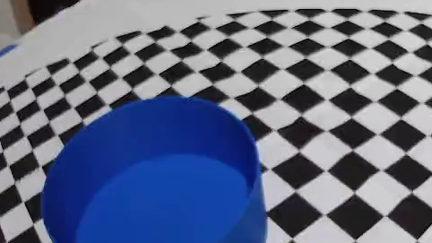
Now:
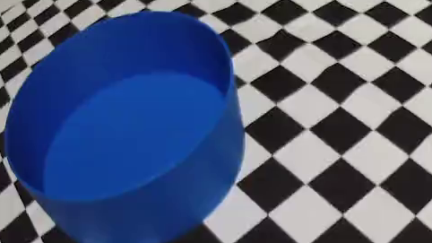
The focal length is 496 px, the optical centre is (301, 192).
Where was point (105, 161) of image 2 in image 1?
[135, 237]
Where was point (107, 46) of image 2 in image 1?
[137, 126]
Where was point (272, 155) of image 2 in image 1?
[292, 239]
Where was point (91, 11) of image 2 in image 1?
[117, 85]
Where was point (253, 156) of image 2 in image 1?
[274, 239]
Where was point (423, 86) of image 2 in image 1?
[431, 174]
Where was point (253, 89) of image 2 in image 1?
[274, 175]
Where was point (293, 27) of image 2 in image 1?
[311, 115]
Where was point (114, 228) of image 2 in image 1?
out of view
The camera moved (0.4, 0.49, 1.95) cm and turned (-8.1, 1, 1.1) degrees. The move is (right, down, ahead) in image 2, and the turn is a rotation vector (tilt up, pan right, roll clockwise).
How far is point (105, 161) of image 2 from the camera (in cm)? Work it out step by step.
In image 1: (135, 237)
Lens distortion: too large to triangulate
Estimated depth ~ 20.2 cm
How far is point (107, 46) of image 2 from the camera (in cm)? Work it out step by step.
In image 1: (137, 126)
Lens distortion: too large to triangulate
Estimated depth ~ 20.8 cm
